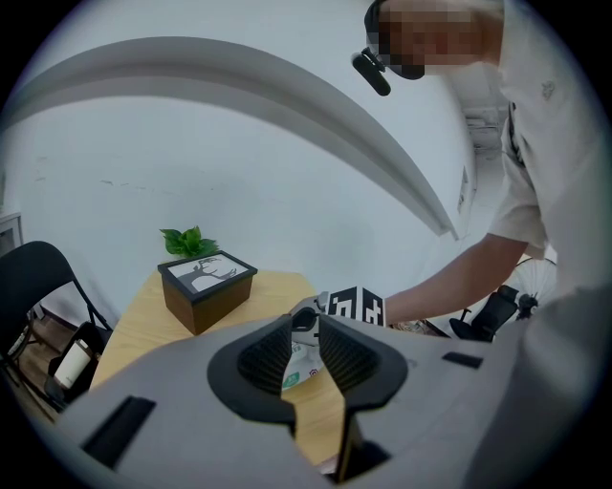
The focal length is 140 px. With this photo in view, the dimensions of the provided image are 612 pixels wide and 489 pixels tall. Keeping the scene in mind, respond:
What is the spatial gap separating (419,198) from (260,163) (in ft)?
4.01

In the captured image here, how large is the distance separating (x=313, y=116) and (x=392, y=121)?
1.190 feet

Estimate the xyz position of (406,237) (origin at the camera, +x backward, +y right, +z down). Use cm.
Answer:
(-105.8, 83.9, -5.5)

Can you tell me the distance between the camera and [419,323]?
1250mm

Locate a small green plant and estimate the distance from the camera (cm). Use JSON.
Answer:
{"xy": [192, 240], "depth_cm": 43.0}

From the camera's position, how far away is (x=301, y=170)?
559 mm

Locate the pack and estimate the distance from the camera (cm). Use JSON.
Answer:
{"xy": [297, 365], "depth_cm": 23.2}

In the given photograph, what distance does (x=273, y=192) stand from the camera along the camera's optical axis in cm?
54.6

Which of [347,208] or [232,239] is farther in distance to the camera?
[347,208]

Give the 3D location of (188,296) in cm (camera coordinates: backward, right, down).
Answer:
(-21.6, -21.6, 9.8)

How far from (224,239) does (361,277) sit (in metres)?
0.86

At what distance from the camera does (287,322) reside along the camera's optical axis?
97 millimetres

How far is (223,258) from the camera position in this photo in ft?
1.31

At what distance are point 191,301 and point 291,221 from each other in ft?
1.55

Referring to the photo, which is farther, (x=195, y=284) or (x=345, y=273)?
(x=345, y=273)

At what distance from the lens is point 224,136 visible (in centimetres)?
40.2

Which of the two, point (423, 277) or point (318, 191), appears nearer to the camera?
point (318, 191)

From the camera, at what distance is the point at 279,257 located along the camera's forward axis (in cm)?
64.6

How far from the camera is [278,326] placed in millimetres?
89
